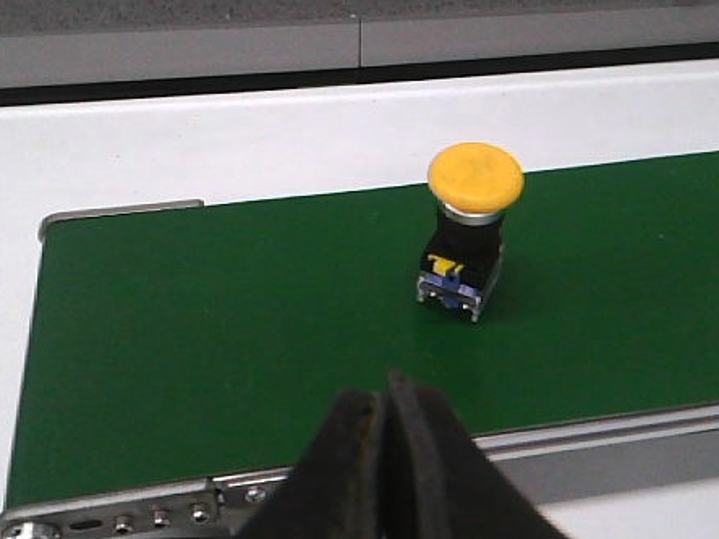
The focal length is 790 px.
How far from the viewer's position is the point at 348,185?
1.704 feet

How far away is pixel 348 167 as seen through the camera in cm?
53.0

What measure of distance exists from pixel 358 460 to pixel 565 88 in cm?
54.1

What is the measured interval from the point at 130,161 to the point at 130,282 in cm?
18.2

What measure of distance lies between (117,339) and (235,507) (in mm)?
93

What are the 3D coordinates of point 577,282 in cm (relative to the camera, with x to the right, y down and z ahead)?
(10.3, 0.6, 37.3)

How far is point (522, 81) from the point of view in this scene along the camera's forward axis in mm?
594

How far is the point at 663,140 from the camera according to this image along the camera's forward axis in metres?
0.550

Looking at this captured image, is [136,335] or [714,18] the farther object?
[714,18]

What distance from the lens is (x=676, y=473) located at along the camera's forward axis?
38.0cm

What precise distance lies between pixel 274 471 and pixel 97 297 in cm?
12.3

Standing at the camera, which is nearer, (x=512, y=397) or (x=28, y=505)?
(x=28, y=505)

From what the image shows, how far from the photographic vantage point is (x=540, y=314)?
1.183 feet

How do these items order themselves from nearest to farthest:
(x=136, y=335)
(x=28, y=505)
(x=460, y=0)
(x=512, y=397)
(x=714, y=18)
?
(x=28, y=505) < (x=512, y=397) < (x=136, y=335) < (x=460, y=0) < (x=714, y=18)

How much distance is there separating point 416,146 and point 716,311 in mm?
245

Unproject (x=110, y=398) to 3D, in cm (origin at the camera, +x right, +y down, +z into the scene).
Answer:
(-10.2, 5.3, 33.3)

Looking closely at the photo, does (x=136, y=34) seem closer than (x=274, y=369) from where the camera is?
No

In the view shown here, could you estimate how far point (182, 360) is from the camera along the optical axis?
34.5 centimetres

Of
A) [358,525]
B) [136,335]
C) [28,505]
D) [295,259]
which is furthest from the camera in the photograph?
[295,259]

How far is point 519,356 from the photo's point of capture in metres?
0.346

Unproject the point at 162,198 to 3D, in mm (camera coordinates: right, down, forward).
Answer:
(-125, -45, 509)

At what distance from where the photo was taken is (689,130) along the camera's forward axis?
1.826 ft

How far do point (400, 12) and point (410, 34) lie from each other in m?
0.032
